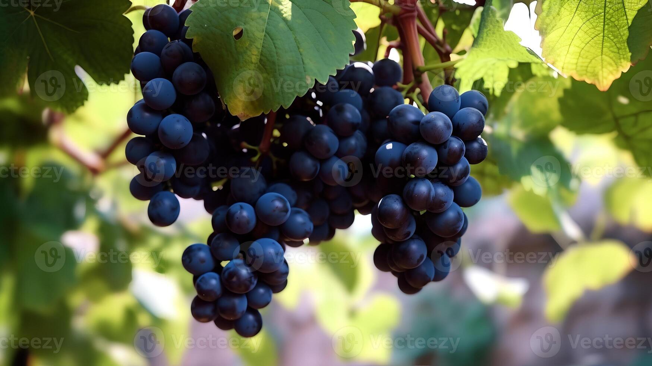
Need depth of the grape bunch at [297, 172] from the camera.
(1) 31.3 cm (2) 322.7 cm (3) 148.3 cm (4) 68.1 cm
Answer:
(1)
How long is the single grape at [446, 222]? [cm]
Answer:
1.6 cm
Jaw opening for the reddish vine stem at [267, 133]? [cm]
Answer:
0.4 cm
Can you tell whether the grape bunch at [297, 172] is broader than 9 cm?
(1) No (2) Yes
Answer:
(2)
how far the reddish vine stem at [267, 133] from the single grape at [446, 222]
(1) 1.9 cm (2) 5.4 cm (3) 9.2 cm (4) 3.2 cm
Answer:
(3)
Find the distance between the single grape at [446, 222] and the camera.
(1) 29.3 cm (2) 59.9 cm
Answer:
(1)
